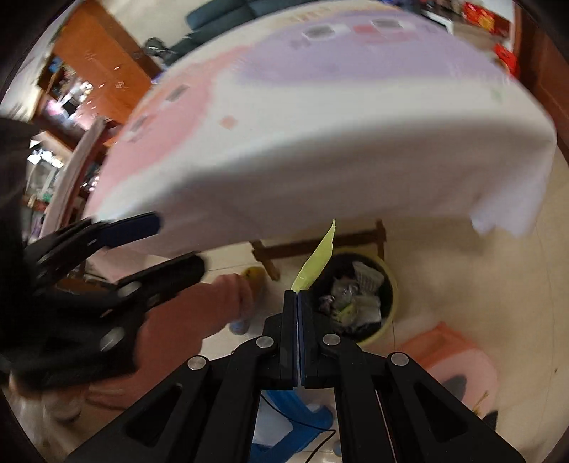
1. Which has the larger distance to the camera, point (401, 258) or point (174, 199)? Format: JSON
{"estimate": "point (401, 258)"}
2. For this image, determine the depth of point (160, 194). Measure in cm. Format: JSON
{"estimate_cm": 19}
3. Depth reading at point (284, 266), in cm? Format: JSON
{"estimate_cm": 80}
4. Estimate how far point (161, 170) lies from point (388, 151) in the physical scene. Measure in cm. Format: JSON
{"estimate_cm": 20}
